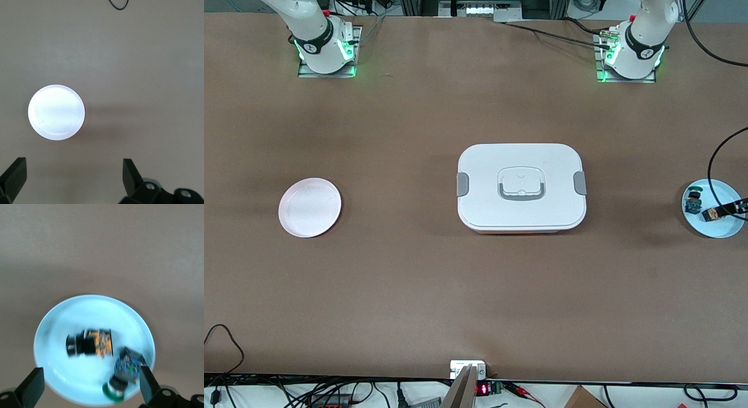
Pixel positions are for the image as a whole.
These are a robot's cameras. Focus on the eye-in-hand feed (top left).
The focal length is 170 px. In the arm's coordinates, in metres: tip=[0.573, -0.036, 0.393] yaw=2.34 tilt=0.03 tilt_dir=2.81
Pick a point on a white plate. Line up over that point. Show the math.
White plate: pixel (56, 112)
Where the gripper would land: (79, 108)
Gap right in the image ≈ -0.077 m
Gap up in the image ≈ -0.010 m
Image right, in the arm's axes = (cos(yaw), sin(yaw)) = (cos(2.34), sin(2.34)) = (-0.696, 0.718)
Image up, in the arm's axes = (-sin(yaw), cos(yaw)) = (-0.718, -0.696)
Move = gap right * image right + gap up * image up = -0.077 * (-0.696, 0.718) + (-0.010) * (-0.718, -0.696) = (0.061, -0.048) m
New position = tip + move = (0.573, -0.036) + (0.061, -0.048) = (0.634, -0.084) m
Distance to move = sqrt(0.061^2 + (-0.048)^2) = 0.078 m
Lined up before moving (within 0.02 m)? 0.078 >= 0.02, so no
